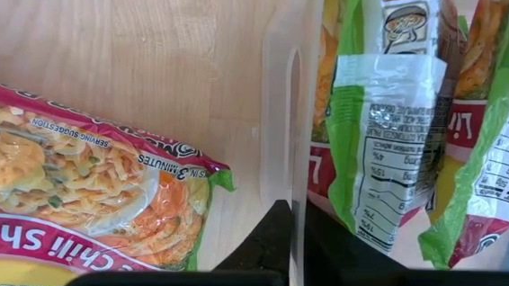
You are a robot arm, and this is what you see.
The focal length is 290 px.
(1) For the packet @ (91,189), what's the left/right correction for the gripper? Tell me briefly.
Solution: 0.078 m left to line up with the packet @ (91,189).
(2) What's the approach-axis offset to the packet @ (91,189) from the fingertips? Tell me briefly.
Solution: 0.009 m along the approach axis.
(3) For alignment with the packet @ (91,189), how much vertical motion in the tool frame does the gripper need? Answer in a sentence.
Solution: It's 0.004 m up.
